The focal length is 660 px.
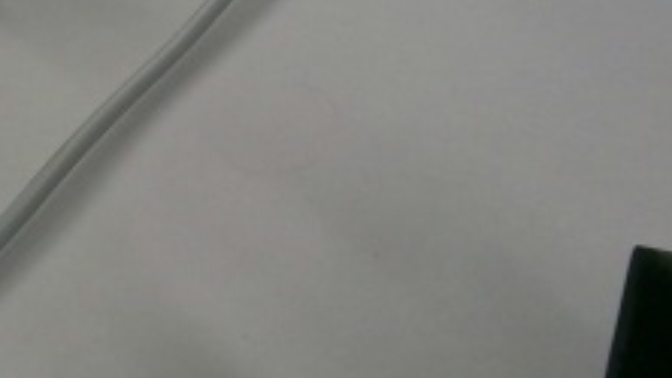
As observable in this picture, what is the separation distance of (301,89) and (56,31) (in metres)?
0.111

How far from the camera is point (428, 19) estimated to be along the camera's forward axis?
0.232m

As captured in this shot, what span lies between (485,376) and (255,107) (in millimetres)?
109

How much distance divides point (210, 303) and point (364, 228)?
0.153 ft

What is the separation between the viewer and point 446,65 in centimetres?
21.8

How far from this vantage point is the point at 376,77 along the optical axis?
0.717ft

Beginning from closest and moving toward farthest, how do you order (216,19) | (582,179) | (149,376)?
(149,376), (582,179), (216,19)

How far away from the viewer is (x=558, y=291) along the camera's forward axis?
16.7cm

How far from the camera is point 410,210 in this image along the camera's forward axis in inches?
7.30

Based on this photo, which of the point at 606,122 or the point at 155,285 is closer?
the point at 155,285

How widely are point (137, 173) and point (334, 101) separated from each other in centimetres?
6.7

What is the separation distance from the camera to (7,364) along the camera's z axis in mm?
166

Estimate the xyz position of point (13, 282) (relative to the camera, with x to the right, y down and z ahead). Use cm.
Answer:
(-9.5, 2.8, 18.1)

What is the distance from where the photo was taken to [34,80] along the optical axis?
9.29 inches

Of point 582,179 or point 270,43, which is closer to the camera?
point 582,179

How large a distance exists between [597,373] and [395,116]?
9.1cm

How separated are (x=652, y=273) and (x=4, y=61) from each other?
239 millimetres

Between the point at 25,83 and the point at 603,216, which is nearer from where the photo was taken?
the point at 603,216

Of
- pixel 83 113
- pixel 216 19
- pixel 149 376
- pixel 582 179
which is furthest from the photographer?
pixel 216 19

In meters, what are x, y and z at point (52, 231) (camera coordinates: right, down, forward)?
(-0.087, 0.013, 0.192)

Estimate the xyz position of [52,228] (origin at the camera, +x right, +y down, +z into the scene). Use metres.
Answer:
(-0.088, 0.012, 0.193)

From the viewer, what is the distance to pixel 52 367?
0.538 feet

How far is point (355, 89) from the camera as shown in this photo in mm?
216
